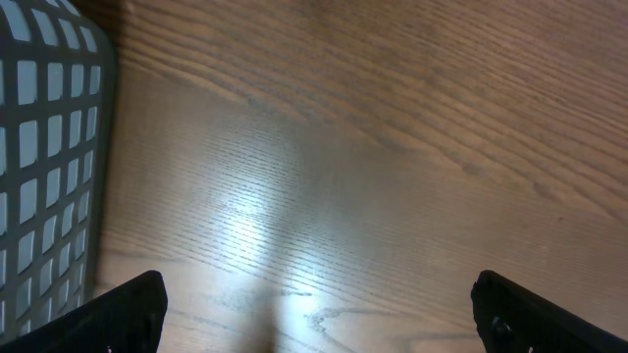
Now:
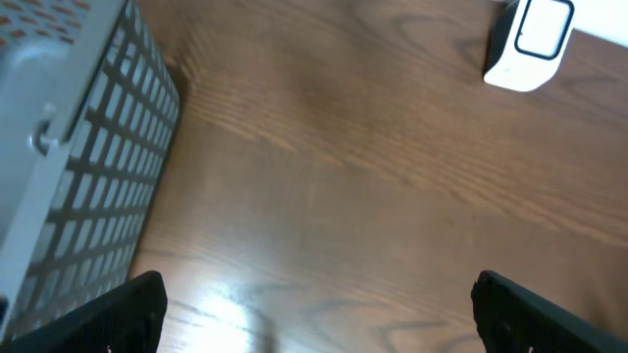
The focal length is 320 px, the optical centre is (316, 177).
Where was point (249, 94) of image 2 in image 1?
[228, 20]
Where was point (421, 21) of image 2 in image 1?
out of view
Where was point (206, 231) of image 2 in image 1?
[184, 230]
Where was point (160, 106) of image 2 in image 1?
[37, 97]
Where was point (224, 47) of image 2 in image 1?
out of view
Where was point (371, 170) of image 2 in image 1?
[420, 151]
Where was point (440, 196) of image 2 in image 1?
[516, 190]
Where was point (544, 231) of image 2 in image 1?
out of view
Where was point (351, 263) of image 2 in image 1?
[376, 271]
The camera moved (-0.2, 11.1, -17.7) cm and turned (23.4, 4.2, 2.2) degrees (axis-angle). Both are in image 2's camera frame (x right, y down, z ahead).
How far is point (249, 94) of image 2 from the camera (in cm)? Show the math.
In image 1: (228, 20)
Lens distortion: small
With the camera's turn undone = (228, 20) rotated by (-23.4, -4.2, -2.2) degrees = (209, 164)
Shift in y = 164 - 94 = 70 px
Pixels from centre = 164 - 177 = -13 px
Depth = (focal length * move down - pixels from centre * move ahead) / shift = (320 * 11.1 - (-13) * (-17.7)) / 70 = (3552 - 230.1) / 70 = 3321.9 / 70 = 47.5 cm
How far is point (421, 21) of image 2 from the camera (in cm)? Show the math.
In image 1: out of view, so can't triangulate
Depth by eye ~ 52.2 cm
